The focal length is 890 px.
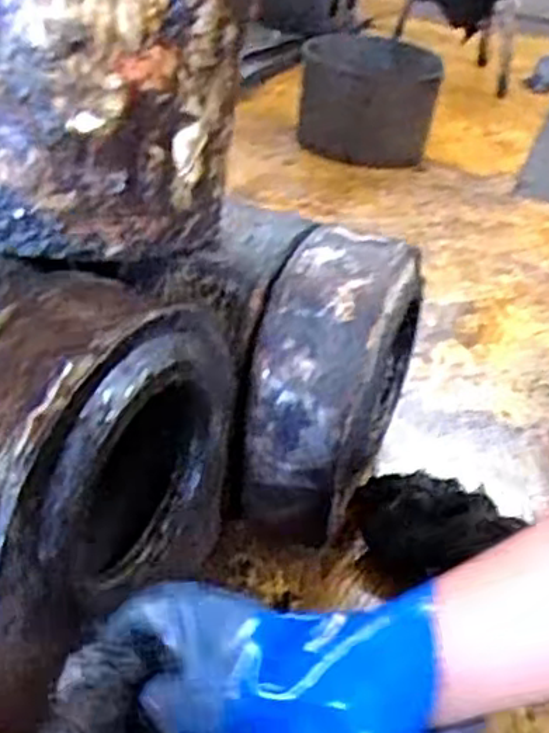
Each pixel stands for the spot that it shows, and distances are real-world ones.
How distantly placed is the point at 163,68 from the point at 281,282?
209 mm

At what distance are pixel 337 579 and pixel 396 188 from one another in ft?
3.48

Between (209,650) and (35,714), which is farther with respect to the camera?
(35,714)

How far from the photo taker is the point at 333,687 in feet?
1.32

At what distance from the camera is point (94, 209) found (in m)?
0.66

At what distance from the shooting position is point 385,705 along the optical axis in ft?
1.29

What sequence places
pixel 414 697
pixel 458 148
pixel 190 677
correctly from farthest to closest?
1. pixel 458 148
2. pixel 190 677
3. pixel 414 697

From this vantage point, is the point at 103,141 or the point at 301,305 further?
the point at 301,305

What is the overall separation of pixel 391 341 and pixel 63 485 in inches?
13.15

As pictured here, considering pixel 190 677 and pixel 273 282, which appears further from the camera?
pixel 273 282

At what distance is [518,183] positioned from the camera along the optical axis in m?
1.83

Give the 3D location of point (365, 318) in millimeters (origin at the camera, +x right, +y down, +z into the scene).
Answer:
(78, -40, 751)

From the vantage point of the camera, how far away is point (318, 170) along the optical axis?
175.2cm

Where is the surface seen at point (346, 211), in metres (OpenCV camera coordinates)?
(0.129, -0.273, 1.592)

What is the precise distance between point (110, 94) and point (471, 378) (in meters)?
0.66

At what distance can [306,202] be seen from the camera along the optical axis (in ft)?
5.24

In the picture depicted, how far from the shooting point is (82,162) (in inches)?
25.21

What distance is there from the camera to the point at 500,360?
3.901ft

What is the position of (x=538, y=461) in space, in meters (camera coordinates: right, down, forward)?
(0.298, 0.108, 0.988)

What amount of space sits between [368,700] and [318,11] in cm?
264.6

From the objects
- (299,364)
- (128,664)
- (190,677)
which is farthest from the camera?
(299,364)

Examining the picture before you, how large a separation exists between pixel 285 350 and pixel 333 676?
38.0 cm

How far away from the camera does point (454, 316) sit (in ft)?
4.20
